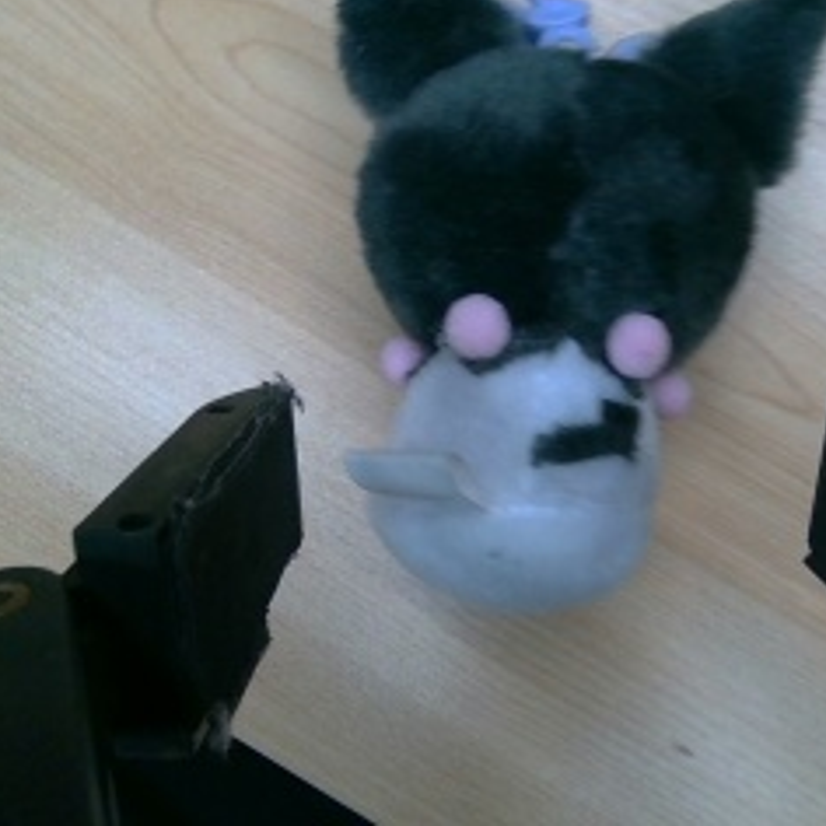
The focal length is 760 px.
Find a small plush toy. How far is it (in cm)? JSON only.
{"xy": [533, 316], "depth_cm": 12.3}
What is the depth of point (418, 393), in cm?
12.9
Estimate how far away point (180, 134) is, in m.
0.17
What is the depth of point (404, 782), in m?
0.18
